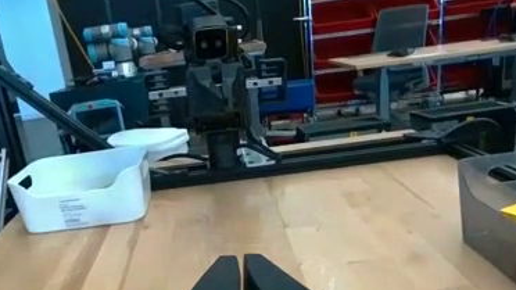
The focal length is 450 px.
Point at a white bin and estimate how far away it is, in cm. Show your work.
Position in the image: (64, 200)
Edges: (14, 198), (149, 181)
Span in the image = √((149 - 14)² + (198 - 181)²) = 136 px
Real span ≈ 19.2 cm
Depth = focal length · real span / span in the image = 450 · 19.2 / 136 = 63.5 cm
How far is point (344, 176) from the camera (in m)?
0.71
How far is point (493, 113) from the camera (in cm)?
233.4
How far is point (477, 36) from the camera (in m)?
3.74
